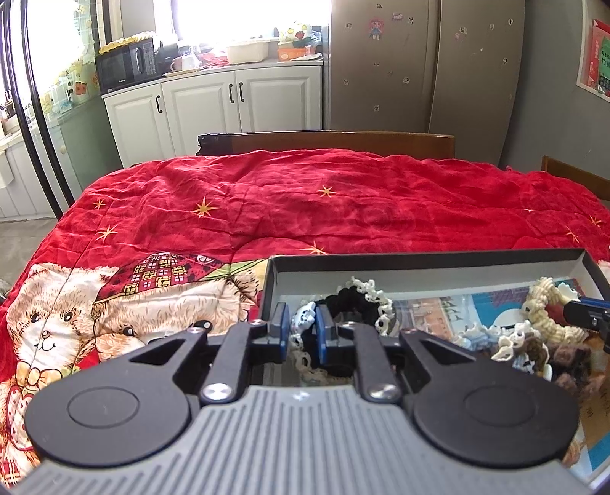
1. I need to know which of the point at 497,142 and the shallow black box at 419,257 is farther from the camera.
the point at 497,142
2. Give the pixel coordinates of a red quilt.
305,198
